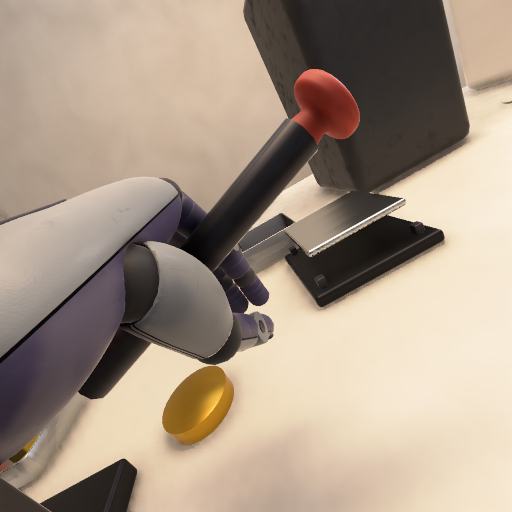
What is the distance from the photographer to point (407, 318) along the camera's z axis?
26.2 cm

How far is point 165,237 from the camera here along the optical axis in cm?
10.5

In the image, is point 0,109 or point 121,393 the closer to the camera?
point 121,393

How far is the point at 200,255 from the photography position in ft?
0.43

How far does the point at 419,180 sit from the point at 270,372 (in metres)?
0.48

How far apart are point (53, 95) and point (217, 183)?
3.726ft

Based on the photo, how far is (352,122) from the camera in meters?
0.12

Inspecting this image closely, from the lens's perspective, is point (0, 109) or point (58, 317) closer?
point (58, 317)

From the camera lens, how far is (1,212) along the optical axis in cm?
184.4

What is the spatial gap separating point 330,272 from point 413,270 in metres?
0.10

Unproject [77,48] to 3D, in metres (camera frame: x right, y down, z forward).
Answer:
(-1.086, -1.262, 1.625)

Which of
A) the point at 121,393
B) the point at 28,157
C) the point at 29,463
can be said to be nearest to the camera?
the point at 29,463

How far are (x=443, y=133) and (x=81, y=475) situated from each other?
82.0cm

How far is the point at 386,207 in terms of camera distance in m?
0.33

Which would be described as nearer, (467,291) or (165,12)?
(467,291)

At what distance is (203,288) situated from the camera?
0.09 metres

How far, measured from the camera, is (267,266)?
53.3cm

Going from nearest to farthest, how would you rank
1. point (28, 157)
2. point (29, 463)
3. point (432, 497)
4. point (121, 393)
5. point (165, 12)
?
point (432, 497), point (29, 463), point (121, 393), point (165, 12), point (28, 157)

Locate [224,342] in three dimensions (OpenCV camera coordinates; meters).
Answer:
(-0.013, 0.035, 0.108)

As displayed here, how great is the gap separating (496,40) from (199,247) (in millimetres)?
1187

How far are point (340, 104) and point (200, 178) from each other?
194.9cm

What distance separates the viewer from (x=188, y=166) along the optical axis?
6.262 ft

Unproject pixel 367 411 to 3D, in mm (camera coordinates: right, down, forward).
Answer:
(86, 120, 207)
